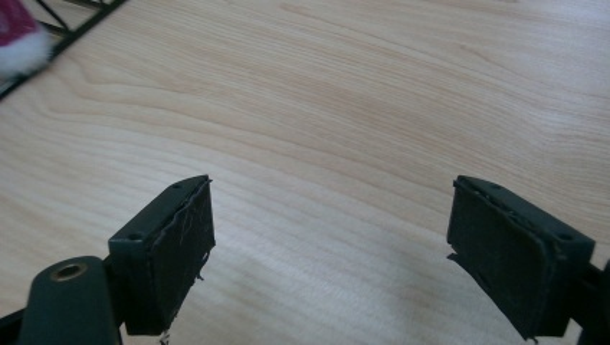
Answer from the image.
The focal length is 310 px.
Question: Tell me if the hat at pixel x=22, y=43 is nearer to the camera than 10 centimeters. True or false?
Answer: false

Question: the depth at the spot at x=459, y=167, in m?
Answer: 0.140 meters

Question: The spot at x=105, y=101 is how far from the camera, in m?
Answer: 0.171 meters

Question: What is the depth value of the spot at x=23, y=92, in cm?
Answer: 17.8 centimeters

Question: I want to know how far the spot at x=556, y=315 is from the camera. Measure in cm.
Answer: 6.4 centimeters

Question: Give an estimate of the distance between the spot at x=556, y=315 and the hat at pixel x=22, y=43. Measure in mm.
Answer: 259 millimeters

